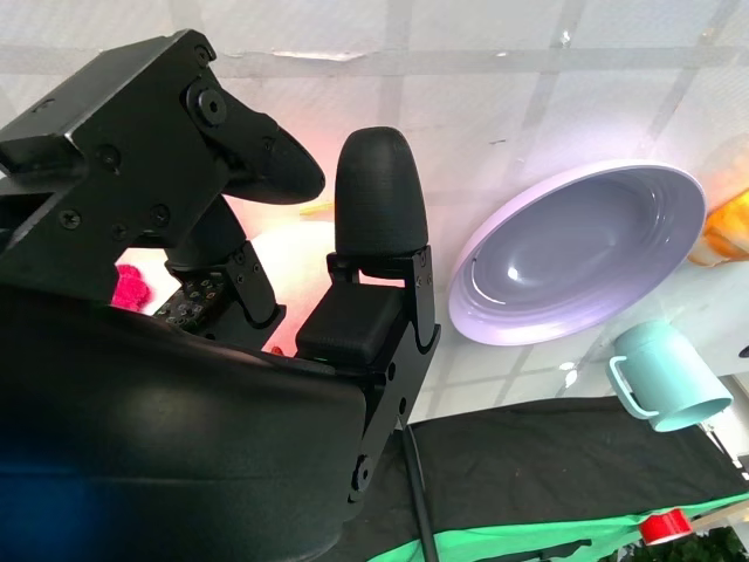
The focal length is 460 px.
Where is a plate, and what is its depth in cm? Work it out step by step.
Pixel: (655, 186)
Edge pixels: (450, 313), (700, 187)
Apparent span = √((700 − 450)² + (313 − 187)²) = 280 px
True span ≈ 19.1 cm
Depth = focal length × true span / apparent span = 460 × 19.1 / 280 = 31.4 cm
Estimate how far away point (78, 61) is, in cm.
19.2
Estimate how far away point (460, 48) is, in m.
0.226
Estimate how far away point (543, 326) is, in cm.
42.3
